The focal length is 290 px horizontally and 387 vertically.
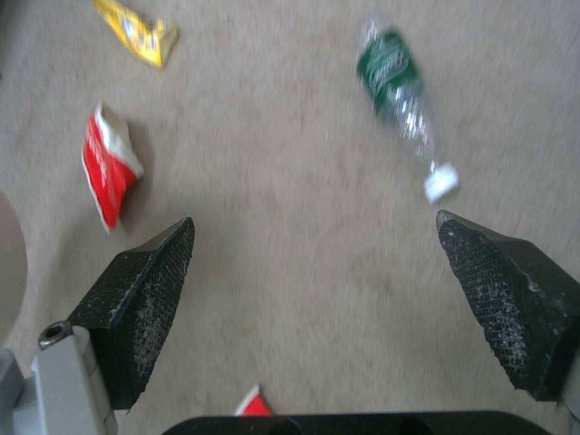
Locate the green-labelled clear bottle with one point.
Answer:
(398, 90)

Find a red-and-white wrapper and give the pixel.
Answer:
(109, 166)

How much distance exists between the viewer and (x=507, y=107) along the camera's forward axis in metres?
0.286

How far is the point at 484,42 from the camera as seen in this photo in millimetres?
305

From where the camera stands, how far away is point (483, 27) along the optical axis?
0.309 metres

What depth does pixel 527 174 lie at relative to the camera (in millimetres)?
269

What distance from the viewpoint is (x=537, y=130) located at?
274 mm

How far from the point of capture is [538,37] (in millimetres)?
293

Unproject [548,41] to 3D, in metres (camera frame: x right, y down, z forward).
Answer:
(0.260, -0.135, 0.290)

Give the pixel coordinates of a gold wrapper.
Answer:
(139, 26)

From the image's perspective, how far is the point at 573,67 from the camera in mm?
279

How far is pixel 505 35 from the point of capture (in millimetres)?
301

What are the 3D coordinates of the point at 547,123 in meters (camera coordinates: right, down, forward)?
(0.245, -0.070, 0.274)
